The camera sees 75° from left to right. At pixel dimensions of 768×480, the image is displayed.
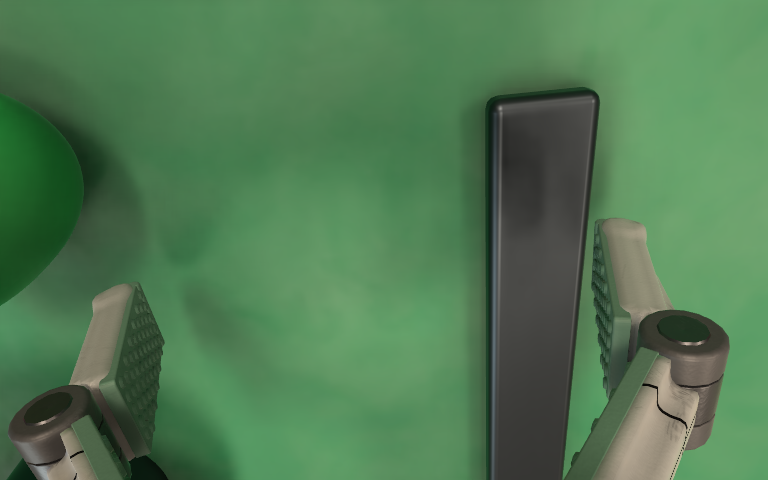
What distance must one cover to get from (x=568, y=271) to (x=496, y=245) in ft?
0.10

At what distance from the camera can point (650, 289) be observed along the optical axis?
11.5 cm

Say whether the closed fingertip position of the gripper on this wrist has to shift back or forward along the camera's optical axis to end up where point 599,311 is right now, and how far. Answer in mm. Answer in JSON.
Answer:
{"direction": "back", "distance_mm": 27}

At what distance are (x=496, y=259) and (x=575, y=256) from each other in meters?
0.03

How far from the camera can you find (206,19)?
15.1 centimetres

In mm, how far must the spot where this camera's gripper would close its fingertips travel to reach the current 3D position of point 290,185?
46

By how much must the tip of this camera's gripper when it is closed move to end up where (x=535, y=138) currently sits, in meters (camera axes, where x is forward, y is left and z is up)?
(0.000, -0.053, 0.046)

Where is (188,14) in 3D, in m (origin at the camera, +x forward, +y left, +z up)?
(0.150, 0.059, 0.068)

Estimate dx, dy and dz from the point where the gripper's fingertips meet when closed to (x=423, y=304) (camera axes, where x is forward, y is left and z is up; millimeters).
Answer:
(41, -21, -12)

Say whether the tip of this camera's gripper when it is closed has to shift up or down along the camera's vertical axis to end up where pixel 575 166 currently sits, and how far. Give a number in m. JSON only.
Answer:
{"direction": "up", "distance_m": 0.037}

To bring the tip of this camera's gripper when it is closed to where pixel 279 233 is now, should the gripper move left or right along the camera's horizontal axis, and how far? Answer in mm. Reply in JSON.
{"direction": "left", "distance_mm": 34}

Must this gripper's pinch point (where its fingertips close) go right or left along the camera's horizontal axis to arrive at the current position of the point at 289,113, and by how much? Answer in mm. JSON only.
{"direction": "left", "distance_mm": 26}

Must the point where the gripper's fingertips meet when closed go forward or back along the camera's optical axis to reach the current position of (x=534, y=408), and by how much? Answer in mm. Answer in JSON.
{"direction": "forward", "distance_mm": 52}

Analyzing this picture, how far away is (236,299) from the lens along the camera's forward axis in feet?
0.64

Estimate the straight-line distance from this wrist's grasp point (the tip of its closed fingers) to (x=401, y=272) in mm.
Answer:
37

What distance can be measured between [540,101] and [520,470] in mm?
165

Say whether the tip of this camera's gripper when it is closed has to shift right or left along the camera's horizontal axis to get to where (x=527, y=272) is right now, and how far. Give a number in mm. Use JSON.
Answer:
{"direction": "right", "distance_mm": 57}

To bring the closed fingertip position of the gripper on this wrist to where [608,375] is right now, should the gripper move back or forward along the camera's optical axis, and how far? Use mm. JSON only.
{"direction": "back", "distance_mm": 42}

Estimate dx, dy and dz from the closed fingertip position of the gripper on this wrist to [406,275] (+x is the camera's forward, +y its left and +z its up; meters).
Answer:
(0.035, -0.014, 0.000)

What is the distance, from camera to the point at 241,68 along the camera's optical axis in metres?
0.16
